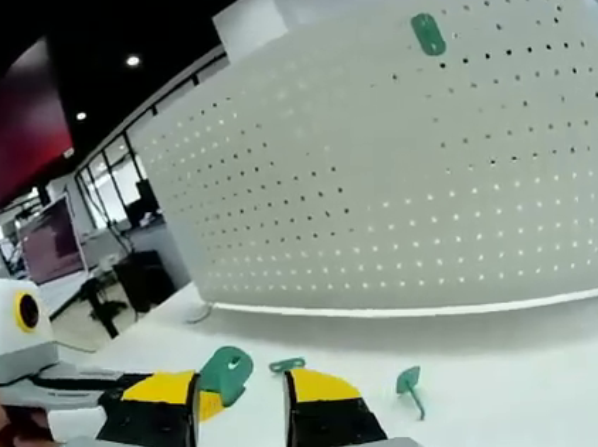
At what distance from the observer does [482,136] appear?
9.89 inches

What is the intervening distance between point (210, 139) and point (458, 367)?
1.390ft

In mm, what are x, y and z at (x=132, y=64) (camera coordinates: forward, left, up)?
(2961, 1990, 2067)

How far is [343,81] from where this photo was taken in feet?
0.960

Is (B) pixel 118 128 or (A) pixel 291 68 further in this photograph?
(B) pixel 118 128

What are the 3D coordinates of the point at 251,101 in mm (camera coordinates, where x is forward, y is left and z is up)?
(349, 54, 153)

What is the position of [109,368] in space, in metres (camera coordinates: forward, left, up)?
(0.416, 0.331, -0.268)

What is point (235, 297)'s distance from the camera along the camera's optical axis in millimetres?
515

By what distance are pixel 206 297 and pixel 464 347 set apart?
0.468 meters

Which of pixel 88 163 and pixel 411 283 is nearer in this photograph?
pixel 411 283

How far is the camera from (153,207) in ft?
8.811

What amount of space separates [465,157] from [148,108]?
16.411ft

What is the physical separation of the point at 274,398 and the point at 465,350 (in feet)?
0.726

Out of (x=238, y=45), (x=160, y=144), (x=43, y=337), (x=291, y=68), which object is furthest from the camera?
(x=238, y=45)

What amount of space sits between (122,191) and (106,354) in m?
5.329

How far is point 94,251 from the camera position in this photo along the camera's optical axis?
4111 millimetres

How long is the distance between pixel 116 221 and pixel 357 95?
18.829 ft

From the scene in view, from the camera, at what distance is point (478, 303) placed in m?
0.316

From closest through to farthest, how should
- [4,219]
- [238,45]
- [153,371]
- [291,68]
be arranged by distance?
[291,68]
[153,371]
[238,45]
[4,219]

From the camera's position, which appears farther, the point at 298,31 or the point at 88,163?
the point at 88,163

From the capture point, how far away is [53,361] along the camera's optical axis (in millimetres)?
142

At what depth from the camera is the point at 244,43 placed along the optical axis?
2464 mm

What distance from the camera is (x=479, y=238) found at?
29.1 centimetres
